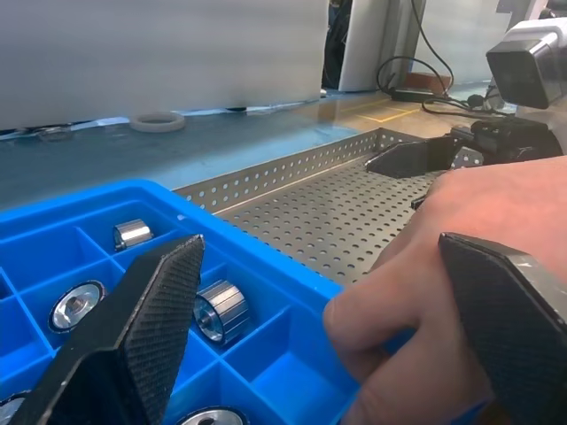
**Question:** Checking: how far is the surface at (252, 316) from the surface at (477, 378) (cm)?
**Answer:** 14.8 cm.

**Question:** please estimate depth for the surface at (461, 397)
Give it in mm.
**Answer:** 94 mm.

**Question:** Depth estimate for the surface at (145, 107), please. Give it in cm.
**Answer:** 63.8 cm.

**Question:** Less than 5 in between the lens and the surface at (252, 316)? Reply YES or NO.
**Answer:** NO.

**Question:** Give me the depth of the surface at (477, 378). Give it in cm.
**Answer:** 9.2 cm.

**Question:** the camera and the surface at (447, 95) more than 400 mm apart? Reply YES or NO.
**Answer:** YES.

